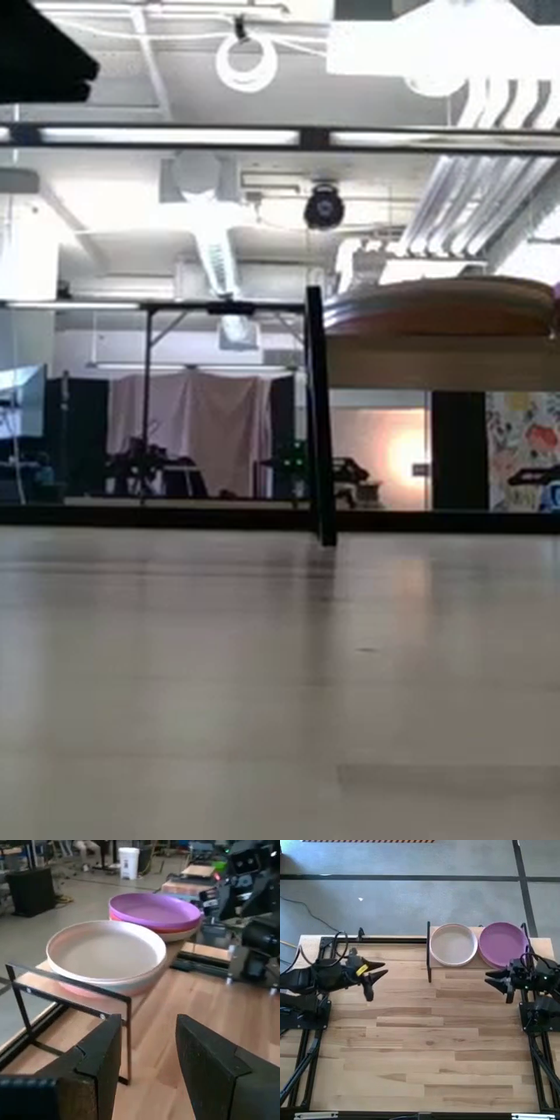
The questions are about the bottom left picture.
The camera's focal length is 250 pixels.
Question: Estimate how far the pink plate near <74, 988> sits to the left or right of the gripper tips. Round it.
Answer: left: 9 centimetres

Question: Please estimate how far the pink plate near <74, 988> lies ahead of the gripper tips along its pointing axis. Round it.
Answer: 22 centimetres

